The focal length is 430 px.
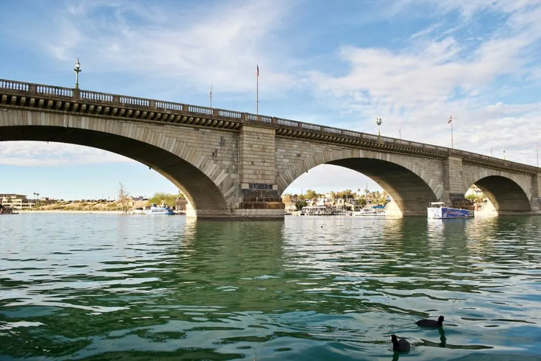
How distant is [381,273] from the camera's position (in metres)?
12.0

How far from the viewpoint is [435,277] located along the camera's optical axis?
37.5 ft

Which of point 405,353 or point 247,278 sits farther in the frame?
point 247,278

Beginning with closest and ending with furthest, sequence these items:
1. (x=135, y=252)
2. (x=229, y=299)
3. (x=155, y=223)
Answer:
(x=229, y=299) → (x=135, y=252) → (x=155, y=223)

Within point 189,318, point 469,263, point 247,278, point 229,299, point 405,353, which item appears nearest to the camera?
point 405,353

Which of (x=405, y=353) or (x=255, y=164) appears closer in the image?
(x=405, y=353)

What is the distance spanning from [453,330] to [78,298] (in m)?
7.00

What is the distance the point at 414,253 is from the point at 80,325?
13466 mm

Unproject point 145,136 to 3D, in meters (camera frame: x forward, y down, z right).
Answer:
(35.44, -3.60, -10.29)

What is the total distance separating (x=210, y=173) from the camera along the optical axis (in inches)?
1550

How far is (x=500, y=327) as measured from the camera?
6.73 m

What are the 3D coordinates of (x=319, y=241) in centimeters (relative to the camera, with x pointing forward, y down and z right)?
(2269, 322, 257)

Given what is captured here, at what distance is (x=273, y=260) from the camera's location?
14.6 m

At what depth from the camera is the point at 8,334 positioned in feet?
20.7

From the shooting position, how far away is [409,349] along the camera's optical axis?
5.59 m

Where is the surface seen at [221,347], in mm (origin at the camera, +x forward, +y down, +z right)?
(5766, 2228, -652)

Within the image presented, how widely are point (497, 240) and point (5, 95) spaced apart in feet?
103

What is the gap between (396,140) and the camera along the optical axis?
188 feet

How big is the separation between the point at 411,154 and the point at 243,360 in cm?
5809

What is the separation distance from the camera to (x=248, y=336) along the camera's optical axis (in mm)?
6219

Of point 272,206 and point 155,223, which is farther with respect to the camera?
point 155,223

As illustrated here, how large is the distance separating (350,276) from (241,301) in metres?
4.01

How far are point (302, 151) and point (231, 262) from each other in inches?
1288
